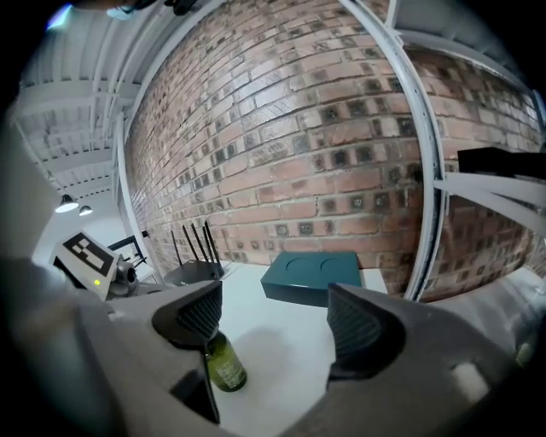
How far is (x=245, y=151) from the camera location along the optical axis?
389 millimetres

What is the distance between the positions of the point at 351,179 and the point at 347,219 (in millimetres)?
107

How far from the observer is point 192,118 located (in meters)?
0.440

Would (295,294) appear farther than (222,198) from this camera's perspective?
No

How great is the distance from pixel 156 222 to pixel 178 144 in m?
0.831

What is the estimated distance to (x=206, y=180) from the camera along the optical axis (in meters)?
0.502

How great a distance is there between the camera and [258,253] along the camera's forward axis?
1.627 feet

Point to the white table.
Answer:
(281,375)

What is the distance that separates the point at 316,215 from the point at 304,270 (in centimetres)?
15.6

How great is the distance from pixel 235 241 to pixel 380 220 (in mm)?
513

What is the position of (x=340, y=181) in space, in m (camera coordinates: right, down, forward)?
(0.172, -0.097, 0.304)

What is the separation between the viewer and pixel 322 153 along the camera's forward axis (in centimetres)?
30.1

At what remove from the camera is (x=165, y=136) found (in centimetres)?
56.1

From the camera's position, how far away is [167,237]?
89.8 centimetres

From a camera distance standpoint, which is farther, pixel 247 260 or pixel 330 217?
pixel 247 260

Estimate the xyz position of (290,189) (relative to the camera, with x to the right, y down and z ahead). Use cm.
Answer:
(4.8, -8.5, 36.8)

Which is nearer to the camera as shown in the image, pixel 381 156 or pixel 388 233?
pixel 381 156

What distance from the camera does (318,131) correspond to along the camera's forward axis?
0.287m
